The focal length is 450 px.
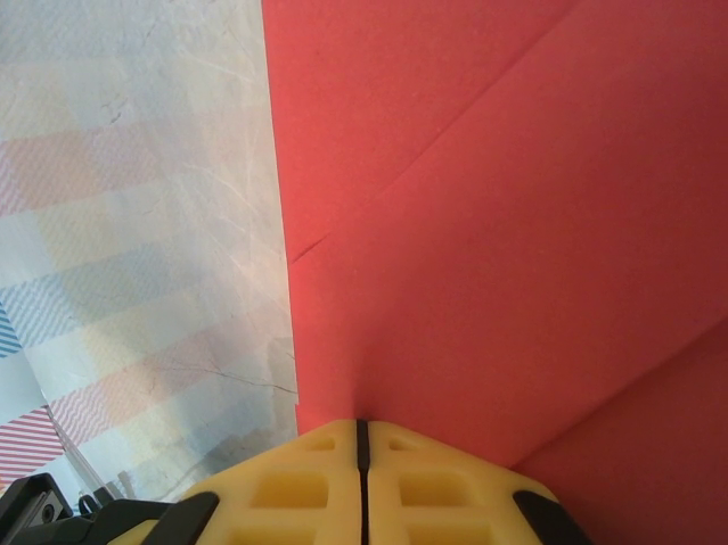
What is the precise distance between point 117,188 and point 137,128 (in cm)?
3.3

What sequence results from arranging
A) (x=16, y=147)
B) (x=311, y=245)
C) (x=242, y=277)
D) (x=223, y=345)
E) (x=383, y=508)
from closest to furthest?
(x=383, y=508)
(x=311, y=245)
(x=242, y=277)
(x=223, y=345)
(x=16, y=147)

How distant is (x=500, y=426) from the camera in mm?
67

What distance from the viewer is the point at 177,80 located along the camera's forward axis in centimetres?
9.6

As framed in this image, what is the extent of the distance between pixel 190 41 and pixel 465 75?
2.43 inches

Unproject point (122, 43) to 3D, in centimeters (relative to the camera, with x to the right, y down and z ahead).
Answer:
(-5.8, -5.5, 10.6)

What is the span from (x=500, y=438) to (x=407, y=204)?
0.126 feet

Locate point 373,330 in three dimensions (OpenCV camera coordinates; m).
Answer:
(0.002, 0.010, 0.080)

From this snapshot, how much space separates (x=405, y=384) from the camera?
0.259 ft

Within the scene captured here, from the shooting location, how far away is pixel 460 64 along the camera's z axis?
0.053 m

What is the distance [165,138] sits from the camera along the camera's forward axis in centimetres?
10.8

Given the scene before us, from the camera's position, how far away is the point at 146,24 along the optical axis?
96mm

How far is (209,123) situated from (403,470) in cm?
7.7

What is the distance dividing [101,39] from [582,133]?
12.0 centimetres

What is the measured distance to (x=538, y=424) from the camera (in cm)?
6.3

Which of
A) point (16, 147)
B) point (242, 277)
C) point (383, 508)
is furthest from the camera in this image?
point (16, 147)

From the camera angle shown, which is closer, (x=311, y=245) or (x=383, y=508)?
(x=383, y=508)

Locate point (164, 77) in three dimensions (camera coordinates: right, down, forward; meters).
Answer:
(-0.045, -0.043, 0.099)

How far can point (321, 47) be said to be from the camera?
6.6cm

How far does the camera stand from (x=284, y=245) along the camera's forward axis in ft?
0.296

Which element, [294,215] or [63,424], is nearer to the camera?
[294,215]

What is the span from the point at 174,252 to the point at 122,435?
222 mm
